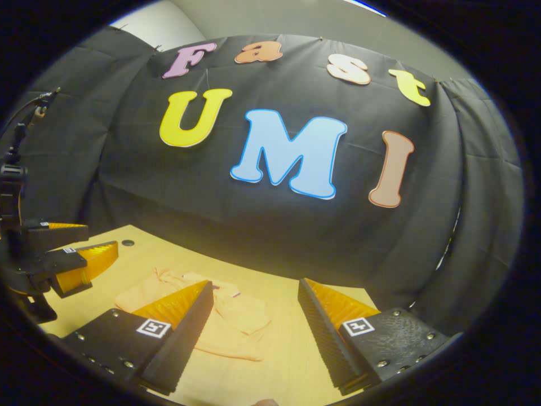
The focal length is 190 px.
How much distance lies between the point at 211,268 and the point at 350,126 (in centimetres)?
74.0

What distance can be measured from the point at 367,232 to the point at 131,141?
3.559 ft

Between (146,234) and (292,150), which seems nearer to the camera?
(292,150)

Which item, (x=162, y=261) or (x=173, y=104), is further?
(x=173, y=104)

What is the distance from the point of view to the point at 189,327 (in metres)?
0.07

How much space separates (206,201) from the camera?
60.5 centimetres

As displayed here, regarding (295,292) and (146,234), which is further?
(146,234)

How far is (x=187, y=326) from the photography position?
7.0 centimetres

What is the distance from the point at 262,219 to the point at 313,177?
0.23 meters

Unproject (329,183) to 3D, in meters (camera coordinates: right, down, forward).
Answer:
(0.189, -0.070, 0.548)

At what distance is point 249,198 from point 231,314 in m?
0.40

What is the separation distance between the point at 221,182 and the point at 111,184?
62.2 cm

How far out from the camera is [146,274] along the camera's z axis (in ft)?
1.33

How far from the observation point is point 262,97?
1.918 feet

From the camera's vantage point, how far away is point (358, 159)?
0.53m

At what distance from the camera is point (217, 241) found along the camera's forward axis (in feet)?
2.04

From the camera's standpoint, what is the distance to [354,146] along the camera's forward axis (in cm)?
53.1

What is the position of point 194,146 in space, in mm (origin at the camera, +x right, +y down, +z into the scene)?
(-277, -242, 599)

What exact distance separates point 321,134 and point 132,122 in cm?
85.9

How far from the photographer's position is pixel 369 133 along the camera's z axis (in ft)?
1.71

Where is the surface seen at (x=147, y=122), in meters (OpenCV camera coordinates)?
(-0.546, -0.426, 0.596)
